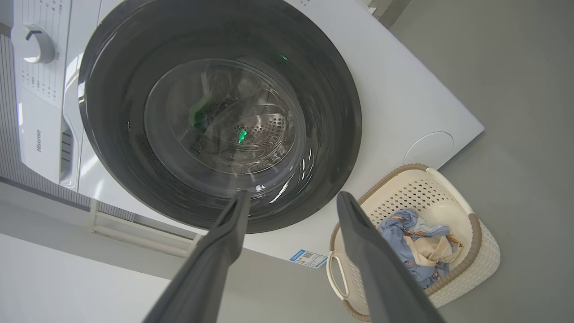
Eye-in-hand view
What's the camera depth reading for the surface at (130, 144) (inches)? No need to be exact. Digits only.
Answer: 15
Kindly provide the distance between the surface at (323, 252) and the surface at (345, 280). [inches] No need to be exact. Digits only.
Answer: 7
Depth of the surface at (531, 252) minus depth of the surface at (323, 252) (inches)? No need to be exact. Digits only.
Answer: -12
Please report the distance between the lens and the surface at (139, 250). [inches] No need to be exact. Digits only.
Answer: 65
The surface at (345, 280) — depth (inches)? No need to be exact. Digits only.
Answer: 18
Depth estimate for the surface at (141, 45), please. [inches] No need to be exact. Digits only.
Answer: 11
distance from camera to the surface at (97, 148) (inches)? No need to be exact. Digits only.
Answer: 15
